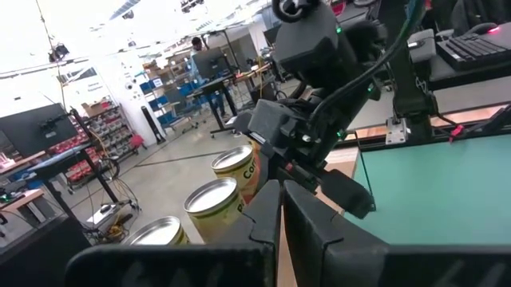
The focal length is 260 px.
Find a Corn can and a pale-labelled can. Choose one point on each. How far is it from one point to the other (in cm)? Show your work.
Corn can: at (162, 232), depth ≈ 26.7 cm
Pale-labelled can: at (213, 204), depth ≈ 28.5 cm
Difference across the image ≈ 5.6 cm
Depth difference = 28.5 − 26.7 = 1.8 cm
Total distance = √(difference across the image² + depth difference²) = √(5.6² + 1.8²) = 5.9 cm
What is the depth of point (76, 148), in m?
2.765
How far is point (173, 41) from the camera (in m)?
5.674
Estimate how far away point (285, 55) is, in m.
0.235
